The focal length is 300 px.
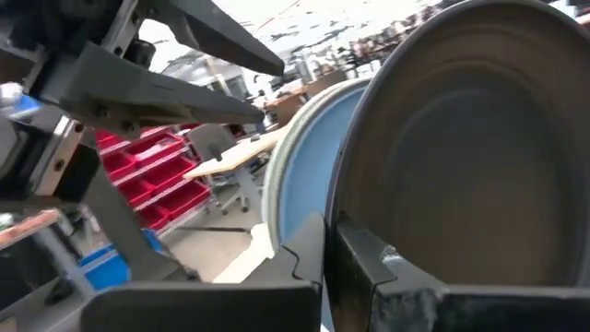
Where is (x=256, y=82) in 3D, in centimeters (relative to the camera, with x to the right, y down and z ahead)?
(-43.3, -91.0, 319.9)

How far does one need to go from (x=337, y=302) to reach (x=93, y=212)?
41.0cm

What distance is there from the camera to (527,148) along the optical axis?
14.9 cm

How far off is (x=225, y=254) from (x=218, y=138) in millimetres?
1217

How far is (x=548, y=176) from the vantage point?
0.502 ft

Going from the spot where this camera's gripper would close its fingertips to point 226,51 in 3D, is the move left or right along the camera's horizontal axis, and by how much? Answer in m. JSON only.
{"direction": "left", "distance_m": 0.047}

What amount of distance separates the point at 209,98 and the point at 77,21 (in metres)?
0.070

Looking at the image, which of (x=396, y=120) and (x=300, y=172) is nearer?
(x=396, y=120)

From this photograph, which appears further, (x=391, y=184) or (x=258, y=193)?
(x=258, y=193)

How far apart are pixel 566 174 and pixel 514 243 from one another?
45 millimetres

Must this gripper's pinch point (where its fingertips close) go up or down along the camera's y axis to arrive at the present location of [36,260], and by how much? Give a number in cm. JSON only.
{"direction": "down", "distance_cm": 68.3}

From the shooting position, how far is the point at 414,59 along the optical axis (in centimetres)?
11.7

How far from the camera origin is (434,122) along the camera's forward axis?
0.134 m

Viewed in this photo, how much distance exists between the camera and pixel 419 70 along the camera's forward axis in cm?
12.2

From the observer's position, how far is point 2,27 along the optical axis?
12.6 cm

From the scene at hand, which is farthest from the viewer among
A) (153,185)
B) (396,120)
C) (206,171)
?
(153,185)

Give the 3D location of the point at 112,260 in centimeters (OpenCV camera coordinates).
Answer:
(-119.8, 60.4, 191.0)

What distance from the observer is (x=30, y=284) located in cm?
220.3

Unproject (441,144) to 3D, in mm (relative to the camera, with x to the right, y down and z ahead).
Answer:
(66, -10, 136)

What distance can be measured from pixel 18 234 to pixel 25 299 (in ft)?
3.507

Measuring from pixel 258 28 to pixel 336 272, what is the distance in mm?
4880

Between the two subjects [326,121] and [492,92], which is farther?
[326,121]

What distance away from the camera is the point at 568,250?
0.157 metres

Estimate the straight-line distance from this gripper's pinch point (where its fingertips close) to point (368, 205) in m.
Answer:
0.024

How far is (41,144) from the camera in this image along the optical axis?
144 mm

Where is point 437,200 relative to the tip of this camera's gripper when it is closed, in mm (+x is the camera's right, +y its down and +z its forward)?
(55, -3, 30)

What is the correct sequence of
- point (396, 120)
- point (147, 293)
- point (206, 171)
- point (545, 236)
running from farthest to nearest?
point (206, 171) > point (545, 236) > point (396, 120) > point (147, 293)
